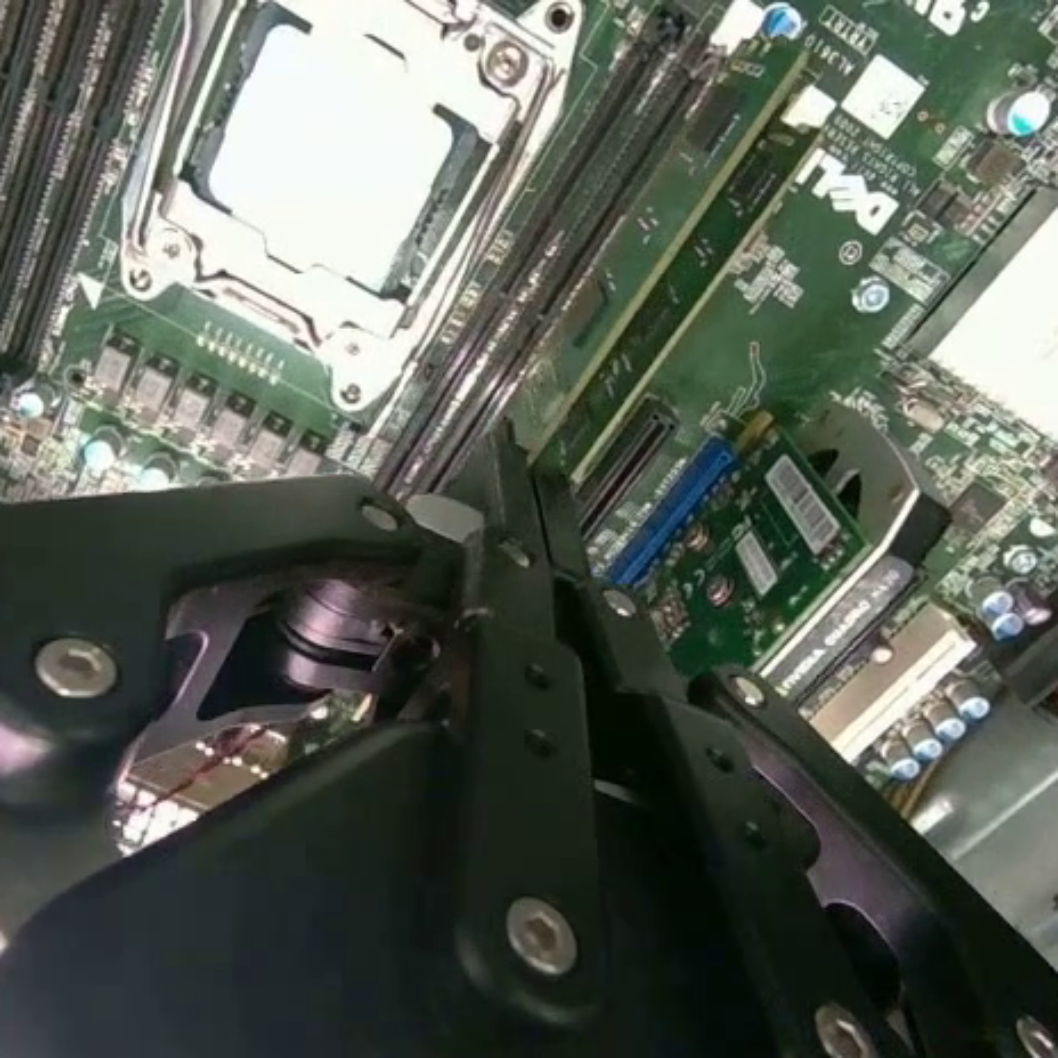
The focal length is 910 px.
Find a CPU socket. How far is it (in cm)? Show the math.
Location: (356, 142)
Edge pixels: (191, 61), (498, 226)
Apparent span = sqrt((498 - 191)**2 + (226 - 61)**2) = 349 px
True span ~ 7.3 cm
Depth = focal length * true span / apparent span = 910 * 7.3 / 349 = 19.0 cm
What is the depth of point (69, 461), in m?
0.239
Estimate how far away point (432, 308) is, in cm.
21.1
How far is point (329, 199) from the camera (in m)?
0.196
